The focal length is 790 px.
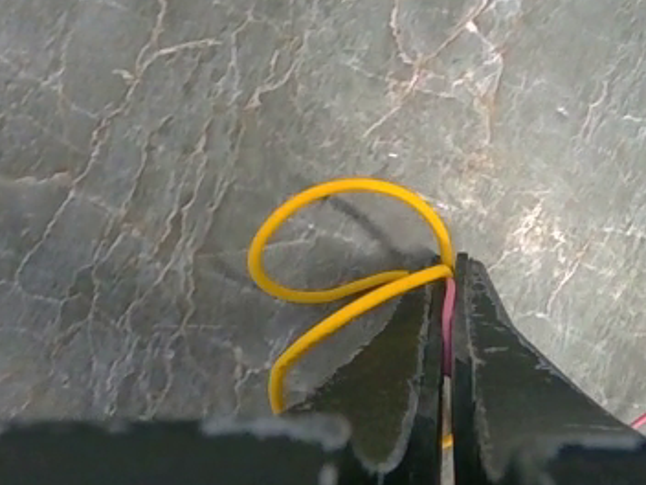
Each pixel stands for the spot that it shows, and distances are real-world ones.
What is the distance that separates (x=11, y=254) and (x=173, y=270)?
0.084 feet

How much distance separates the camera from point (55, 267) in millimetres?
143

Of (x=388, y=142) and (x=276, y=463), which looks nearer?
(x=276, y=463)

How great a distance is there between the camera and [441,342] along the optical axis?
0.350ft

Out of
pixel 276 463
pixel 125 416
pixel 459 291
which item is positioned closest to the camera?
pixel 276 463

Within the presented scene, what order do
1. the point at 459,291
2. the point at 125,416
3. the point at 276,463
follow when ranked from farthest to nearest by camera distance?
1. the point at 125,416
2. the point at 459,291
3. the point at 276,463

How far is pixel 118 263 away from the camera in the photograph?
0.474 ft

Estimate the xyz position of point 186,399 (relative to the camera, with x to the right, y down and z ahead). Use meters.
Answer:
(-0.023, 0.027, 0.148)

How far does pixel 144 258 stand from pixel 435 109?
0.060m

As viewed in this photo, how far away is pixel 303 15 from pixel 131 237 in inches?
1.97

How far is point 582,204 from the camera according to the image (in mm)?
157

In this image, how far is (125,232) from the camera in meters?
0.144

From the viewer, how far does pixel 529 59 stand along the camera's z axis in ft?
0.502

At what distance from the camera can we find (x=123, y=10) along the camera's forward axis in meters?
0.141

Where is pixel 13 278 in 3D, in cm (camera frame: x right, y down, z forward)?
(-5.0, 0.6, 14.2)

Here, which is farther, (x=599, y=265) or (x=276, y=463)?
(x=599, y=265)

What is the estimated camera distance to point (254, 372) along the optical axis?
149mm

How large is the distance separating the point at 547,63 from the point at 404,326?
0.073 metres

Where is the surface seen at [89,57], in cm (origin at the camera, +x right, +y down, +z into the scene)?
(-3.9, -3.2, 14.1)

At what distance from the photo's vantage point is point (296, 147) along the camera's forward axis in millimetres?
148

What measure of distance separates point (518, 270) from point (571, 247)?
0.042 feet

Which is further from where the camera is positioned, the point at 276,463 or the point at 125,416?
the point at 125,416
